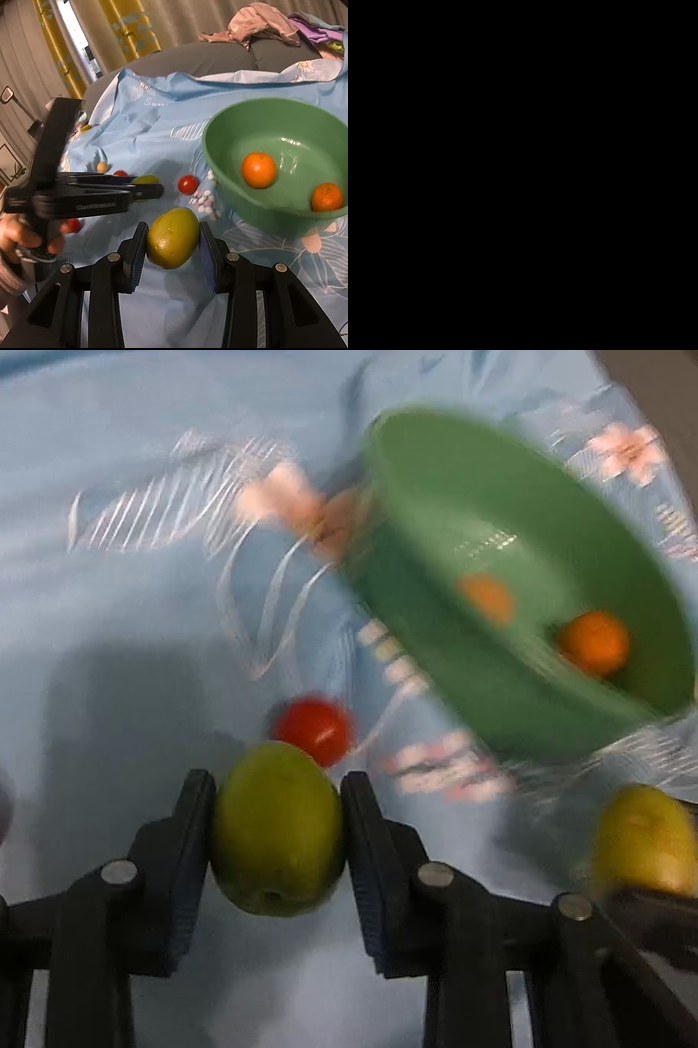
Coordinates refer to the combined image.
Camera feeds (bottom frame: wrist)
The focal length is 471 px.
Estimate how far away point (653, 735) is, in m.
0.235
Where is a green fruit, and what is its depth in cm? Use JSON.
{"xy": [279, 828], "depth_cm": 9.7}
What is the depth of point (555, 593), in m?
0.277
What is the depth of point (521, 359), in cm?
50.3
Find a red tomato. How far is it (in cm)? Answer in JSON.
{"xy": [311, 729], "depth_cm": 16.4}
